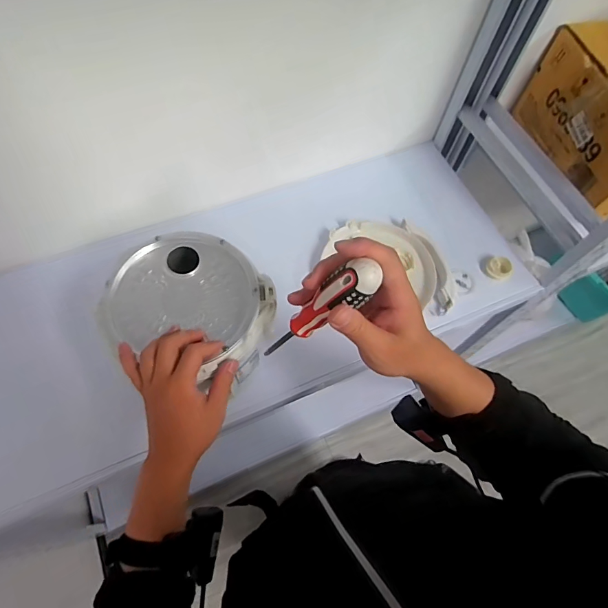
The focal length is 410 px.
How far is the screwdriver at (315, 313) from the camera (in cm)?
37.8
